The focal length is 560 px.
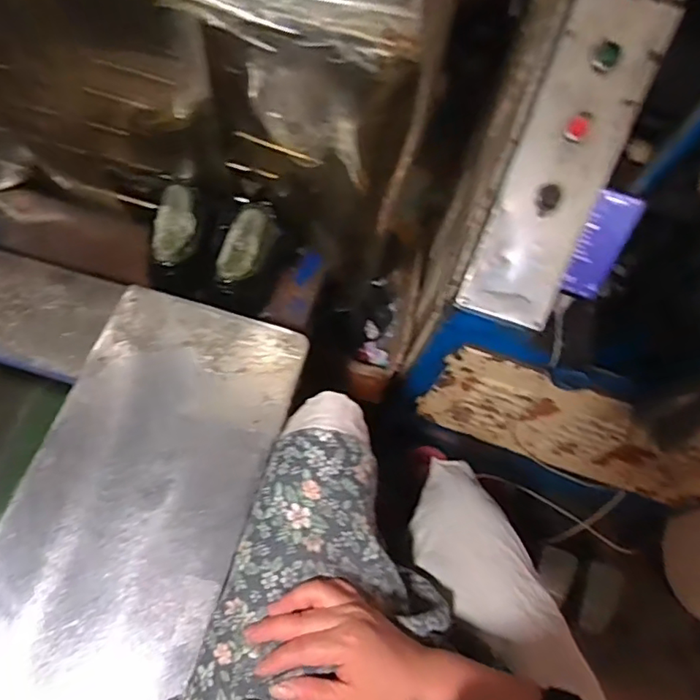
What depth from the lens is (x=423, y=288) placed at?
1.172 m

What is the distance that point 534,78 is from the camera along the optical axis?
2.721 feet

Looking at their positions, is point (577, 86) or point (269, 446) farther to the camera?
point (577, 86)

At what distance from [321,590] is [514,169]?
63.0cm

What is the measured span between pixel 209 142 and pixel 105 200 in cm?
21.0

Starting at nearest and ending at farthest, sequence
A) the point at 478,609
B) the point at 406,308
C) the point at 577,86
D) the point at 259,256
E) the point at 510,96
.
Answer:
the point at 478,609 < the point at 259,256 < the point at 577,86 < the point at 510,96 < the point at 406,308

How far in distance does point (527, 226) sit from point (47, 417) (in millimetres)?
677

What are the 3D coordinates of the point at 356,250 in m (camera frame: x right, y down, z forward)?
(0.002, -0.129, 0.763)

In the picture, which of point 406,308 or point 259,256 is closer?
point 259,256

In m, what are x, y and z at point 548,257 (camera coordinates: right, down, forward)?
(0.275, -0.128, 0.857)

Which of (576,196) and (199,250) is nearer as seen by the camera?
(199,250)

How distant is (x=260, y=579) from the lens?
47.1cm

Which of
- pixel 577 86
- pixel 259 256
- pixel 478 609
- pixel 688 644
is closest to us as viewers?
pixel 478 609

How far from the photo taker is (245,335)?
2.085ft

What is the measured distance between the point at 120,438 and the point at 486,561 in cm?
40.7

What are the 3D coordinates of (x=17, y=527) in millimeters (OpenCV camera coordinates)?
(-315, 168, 485)

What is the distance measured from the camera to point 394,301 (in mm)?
1195

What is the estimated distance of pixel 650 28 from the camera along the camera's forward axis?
773mm

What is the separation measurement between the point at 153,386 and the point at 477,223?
0.540 metres

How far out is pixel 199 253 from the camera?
70.6 centimetres

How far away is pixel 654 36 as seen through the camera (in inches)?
30.58

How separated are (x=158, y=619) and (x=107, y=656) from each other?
5.2cm

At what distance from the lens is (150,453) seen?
54.5 cm
